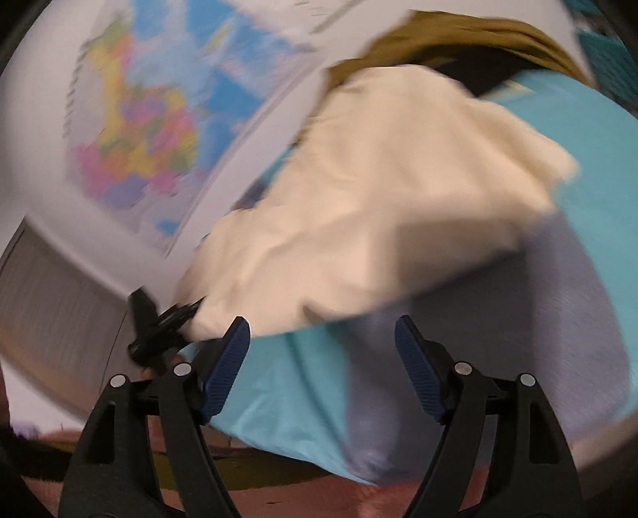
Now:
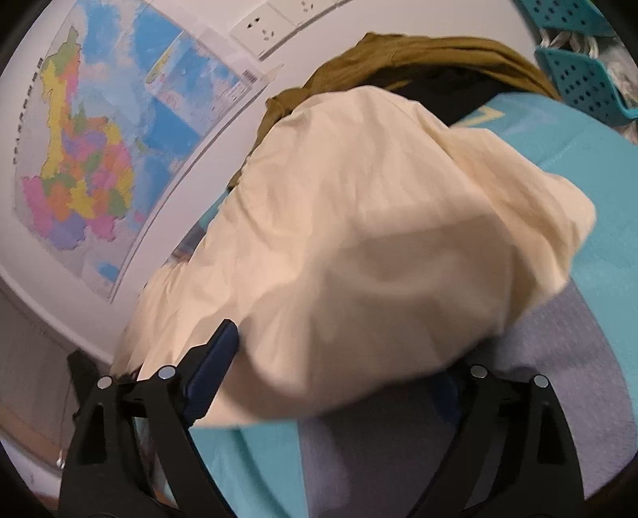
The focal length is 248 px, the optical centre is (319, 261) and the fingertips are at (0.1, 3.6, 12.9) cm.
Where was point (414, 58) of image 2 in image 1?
[455, 37]
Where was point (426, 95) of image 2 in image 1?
[464, 68]
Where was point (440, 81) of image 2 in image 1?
[476, 57]
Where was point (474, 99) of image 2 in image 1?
[504, 74]
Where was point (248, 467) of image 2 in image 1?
[299, 371]
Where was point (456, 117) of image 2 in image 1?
[487, 89]
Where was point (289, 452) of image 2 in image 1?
[336, 356]
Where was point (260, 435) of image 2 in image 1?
[313, 337]
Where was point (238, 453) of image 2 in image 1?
[290, 357]
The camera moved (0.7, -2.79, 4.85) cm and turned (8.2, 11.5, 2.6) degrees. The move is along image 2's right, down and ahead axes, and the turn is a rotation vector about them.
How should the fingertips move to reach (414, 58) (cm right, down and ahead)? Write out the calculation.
Match in image 1: (455, 37)
Lens distortion: too large to triangulate
Depth ≈ 17.6 cm
Right of the camera ≈ 9.7 cm
Down from the camera ≈ -20.9 cm
Offset = (right, down, depth) - fingertips = (9.7, -20.9, 17.6) - (0.1, 3.6, 12.9) = (9.6, -24.5, 4.7) cm
Between the fingers? no
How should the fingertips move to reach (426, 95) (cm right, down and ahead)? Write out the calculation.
Match in image 1: (464, 68)
Lens distortion: too large to triangulate
Depth ≈ 18.0 cm
Right of the camera ≈ 10.1 cm
Down from the camera ≈ -15.8 cm
Offset = (right, down, depth) - fingertips = (10.1, -15.8, 18.0) - (0.1, 3.6, 12.9) = (10.0, -19.4, 5.1) cm
Between the fingers? no
